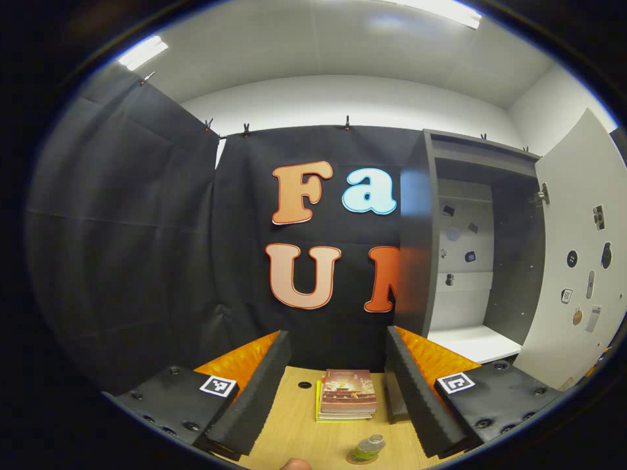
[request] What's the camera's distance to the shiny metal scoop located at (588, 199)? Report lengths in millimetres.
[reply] not in this picture
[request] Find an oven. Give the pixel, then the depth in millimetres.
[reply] no oven visible
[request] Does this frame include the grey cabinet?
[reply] yes
